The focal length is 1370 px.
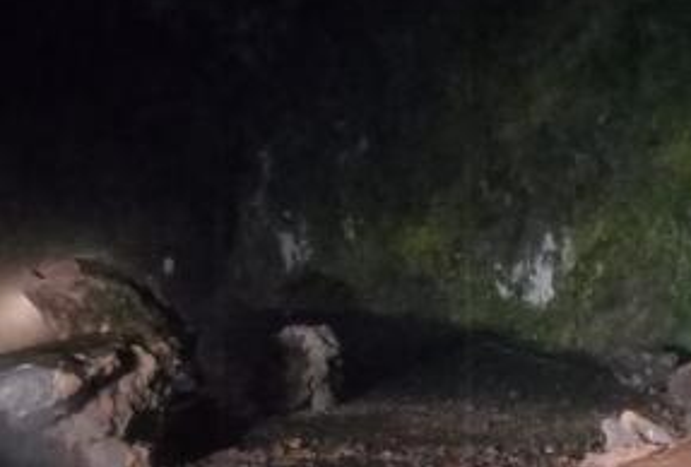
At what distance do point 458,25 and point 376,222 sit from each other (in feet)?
8.18

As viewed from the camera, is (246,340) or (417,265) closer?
(246,340)

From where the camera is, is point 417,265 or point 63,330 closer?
point 63,330

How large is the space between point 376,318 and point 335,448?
5357 millimetres

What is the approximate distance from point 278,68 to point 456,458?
9.53 meters

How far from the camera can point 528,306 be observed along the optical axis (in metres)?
14.0

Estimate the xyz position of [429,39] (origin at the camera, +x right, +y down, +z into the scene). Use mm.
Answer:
(1002, -2293, 16456)

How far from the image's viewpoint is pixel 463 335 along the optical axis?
45.7ft

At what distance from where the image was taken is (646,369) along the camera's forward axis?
11.7 metres

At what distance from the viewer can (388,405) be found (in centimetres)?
1139

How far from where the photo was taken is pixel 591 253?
44.5 ft

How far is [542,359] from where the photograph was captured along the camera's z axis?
1265 centimetres

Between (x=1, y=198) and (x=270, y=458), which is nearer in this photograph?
(x=270, y=458)

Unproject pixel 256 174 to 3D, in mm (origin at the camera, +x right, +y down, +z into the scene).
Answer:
(-1125, -741, 17441)

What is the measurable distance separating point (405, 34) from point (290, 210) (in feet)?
8.36

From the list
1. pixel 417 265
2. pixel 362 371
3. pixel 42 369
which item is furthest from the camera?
pixel 417 265

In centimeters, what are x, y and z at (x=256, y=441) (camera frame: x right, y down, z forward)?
(-67, 156, 1019)

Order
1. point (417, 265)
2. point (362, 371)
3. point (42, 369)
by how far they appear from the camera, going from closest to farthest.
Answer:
point (42, 369), point (362, 371), point (417, 265)

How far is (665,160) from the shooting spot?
13044mm

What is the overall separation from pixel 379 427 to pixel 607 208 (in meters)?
4.19

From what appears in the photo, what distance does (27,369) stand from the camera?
8.94 m

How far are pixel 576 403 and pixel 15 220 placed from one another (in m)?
8.66

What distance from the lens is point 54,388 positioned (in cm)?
887
